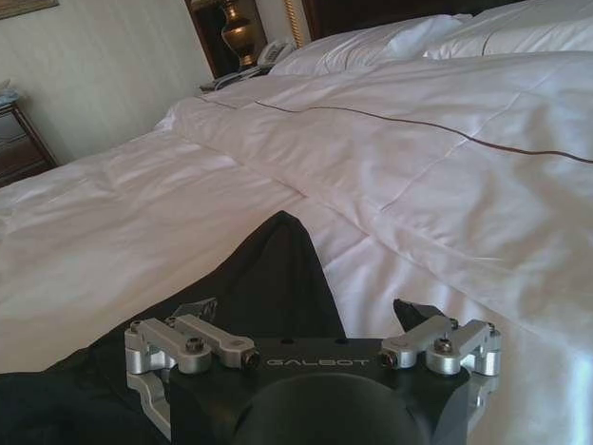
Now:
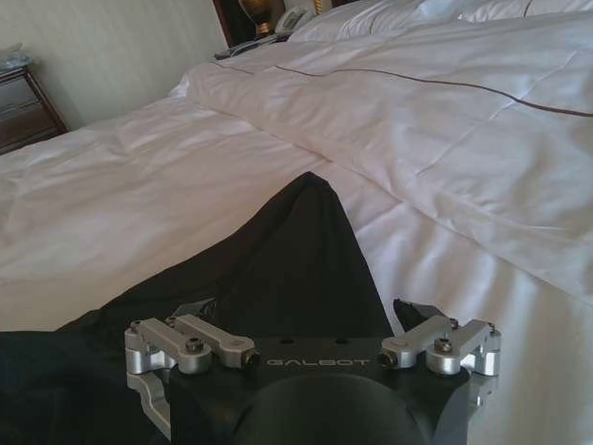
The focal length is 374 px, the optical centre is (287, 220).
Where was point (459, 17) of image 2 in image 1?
[424, 54]
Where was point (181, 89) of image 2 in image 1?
[167, 123]
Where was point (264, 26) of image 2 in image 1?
[247, 58]
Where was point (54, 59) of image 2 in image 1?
[42, 94]
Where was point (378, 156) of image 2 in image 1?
[347, 192]
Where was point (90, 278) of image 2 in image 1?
[79, 316]
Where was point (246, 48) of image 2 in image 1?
[230, 81]
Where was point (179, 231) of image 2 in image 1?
[163, 268]
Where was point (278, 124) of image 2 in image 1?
[258, 159]
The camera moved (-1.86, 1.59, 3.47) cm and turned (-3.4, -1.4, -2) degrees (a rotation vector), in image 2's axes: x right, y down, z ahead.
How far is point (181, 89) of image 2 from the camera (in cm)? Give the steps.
In image 1: (167, 123)
Lens distortion: small
Without the rotation = (167, 123) rotated by (3.4, 1.4, 2) degrees = (179, 96)
Disparity in y = 96 - 89 = 7 px, too small to triangulate
Depth ≈ 153.5 cm
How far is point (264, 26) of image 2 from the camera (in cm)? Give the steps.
In image 1: (247, 58)
Lens distortion: small
Without the rotation = (247, 58) rotated by (3.4, 1.4, 2) degrees = (261, 30)
Disparity in y = 30 - 26 = 4 px, too small to triangulate
Depth ≈ 226.8 cm
